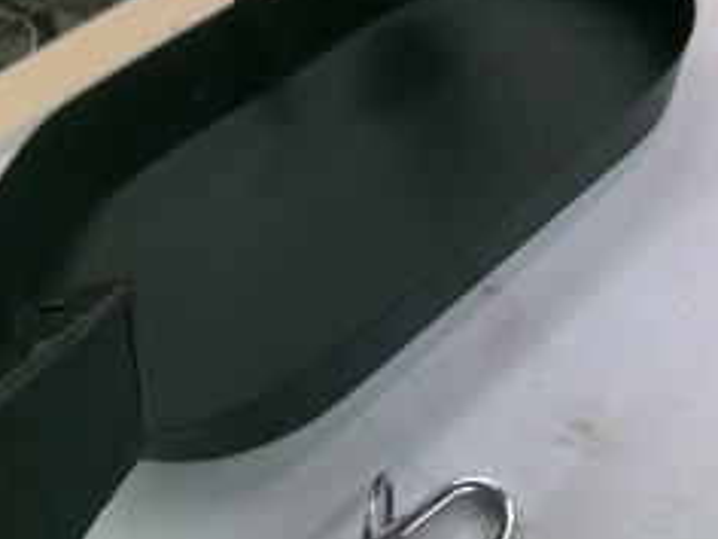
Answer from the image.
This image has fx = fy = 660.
how far apart the point at (381,205) and the point at (397,22)
(Unit: centimeters) Return JSON.
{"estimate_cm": 10.6}
Which is nearer to the camera, would you say: the point at (165,430) or the black oval tray at (327,196)? Return JSON.
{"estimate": "point at (165,430)"}
Depth to the metal clip at (427,534), please. (Unit: centimeters) Return JSON.
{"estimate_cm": 18.7}
